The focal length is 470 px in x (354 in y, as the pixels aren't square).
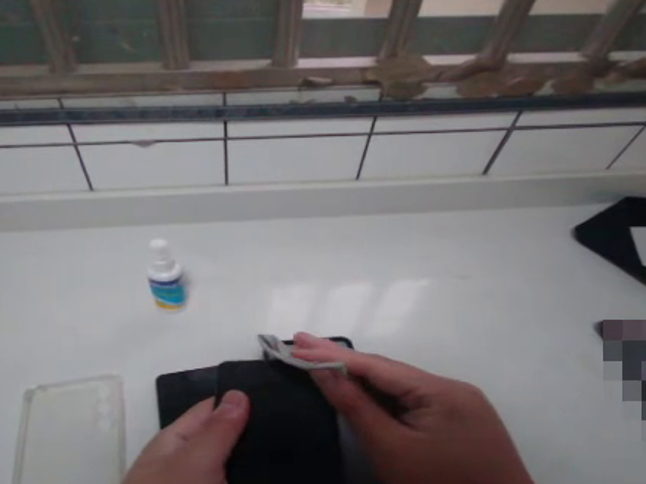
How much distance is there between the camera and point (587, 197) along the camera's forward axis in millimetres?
636

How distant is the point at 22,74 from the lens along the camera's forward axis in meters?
0.373

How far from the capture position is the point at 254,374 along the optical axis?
1.035 feet

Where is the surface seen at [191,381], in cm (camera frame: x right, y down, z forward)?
(-10.7, 14.9, 37.1)

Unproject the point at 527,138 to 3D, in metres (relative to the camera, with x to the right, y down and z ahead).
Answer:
(0.224, -0.156, 0.585)

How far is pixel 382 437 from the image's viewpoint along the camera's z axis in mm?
262

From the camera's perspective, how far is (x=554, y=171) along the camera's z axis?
61.0 centimetres

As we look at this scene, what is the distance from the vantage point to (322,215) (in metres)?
0.554

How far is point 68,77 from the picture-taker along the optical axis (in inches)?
15.15

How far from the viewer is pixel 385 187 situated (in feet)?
1.870

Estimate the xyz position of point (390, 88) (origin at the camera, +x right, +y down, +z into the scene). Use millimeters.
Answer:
(60, -192, 461)

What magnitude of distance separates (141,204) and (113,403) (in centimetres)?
27.0

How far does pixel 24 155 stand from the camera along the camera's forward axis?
43.1cm
